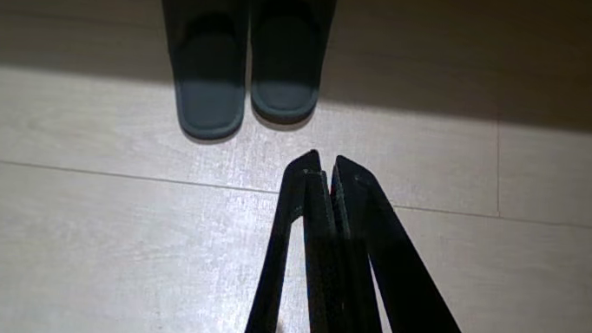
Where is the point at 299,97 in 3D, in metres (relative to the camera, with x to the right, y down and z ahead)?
(0.004, -0.081, 0.668)

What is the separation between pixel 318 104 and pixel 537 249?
0.32m

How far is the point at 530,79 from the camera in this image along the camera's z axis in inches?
28.85

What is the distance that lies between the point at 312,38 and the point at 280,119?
4.33 inches

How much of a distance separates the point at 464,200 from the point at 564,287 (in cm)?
15.3

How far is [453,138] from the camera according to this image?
0.70 m

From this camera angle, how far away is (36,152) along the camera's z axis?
25.67 inches

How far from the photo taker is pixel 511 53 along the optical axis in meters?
0.74

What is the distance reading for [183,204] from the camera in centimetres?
64.8

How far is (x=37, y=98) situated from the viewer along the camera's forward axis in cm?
67.1

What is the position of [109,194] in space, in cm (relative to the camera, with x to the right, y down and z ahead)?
(-21.7, 3.3, 64.5)

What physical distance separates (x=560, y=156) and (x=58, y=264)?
2.018 feet

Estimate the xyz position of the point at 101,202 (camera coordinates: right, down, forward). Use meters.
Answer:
(-0.225, 0.042, 0.641)

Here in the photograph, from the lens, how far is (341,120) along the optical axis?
2.282 ft

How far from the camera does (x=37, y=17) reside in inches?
27.63

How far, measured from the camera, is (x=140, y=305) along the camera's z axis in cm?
61.1

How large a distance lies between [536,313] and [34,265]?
576mm

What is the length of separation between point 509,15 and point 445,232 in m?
0.31
